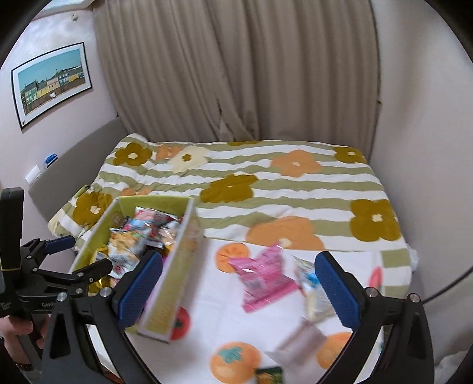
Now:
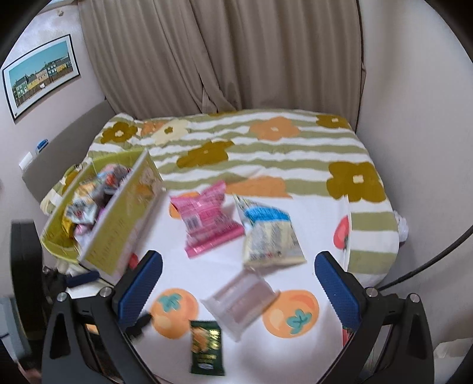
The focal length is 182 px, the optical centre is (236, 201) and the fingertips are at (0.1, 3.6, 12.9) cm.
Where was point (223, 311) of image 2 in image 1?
[289, 359]
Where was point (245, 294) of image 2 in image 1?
[306, 343]
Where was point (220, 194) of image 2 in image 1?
[279, 256]
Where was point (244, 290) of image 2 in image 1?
[305, 340]
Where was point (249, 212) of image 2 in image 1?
[311, 276]
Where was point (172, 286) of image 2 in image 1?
[233, 340]
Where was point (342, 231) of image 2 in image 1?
[375, 280]
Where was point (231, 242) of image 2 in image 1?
[285, 296]
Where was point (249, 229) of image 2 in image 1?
[310, 289]
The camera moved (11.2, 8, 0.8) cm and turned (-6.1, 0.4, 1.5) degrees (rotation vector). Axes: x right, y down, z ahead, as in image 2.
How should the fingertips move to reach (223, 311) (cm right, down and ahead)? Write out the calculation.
In image 1: (289, 359)
Lens distortion: too large to triangulate
Estimated depth: about 22.9 cm
Right of the camera: about -1.9 cm
Down from the camera: about 15.9 cm
Offset = (right, down, depth) - fingertips = (-1.9, 15.9, 22.9) - (0.1, 3.6, 12.9) = (-2.0, 12.3, 10.0) cm
Between the fingers? no
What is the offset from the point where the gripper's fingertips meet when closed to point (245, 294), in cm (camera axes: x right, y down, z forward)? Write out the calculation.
In image 1: (306, 343)
Lens distortion: too large to triangulate
Estimated depth: about 24.0 cm
Right of the camera: about 1.2 cm
Down from the camera: about 13.5 cm
Offset = (right, down, depth) - fingertips = (1.2, 13.5, 24.0) - (0.1, 3.6, 12.9) = (1.1, 9.9, 11.1) cm
Between the fingers? no
